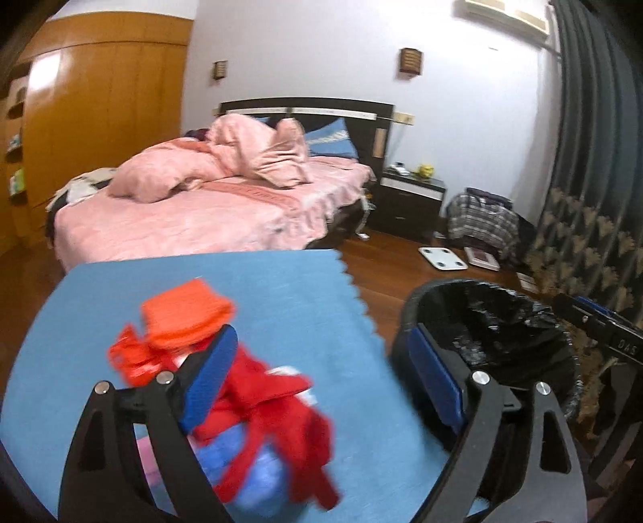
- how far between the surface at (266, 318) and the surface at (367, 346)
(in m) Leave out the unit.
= 0.135
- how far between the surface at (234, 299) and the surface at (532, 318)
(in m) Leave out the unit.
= 0.519
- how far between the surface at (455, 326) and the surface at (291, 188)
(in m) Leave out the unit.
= 0.892
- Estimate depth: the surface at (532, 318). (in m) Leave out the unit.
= 0.329
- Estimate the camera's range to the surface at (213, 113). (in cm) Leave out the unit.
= 239.7
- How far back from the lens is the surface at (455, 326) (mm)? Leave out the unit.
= 430
